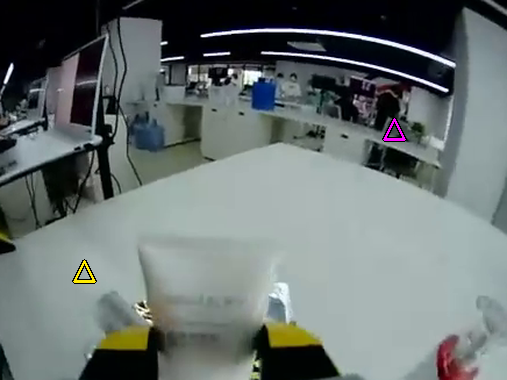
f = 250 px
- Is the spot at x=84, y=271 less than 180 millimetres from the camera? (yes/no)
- no
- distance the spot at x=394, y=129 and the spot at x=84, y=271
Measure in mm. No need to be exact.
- 3822 millimetres
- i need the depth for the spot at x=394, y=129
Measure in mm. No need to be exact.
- 3112 millimetres
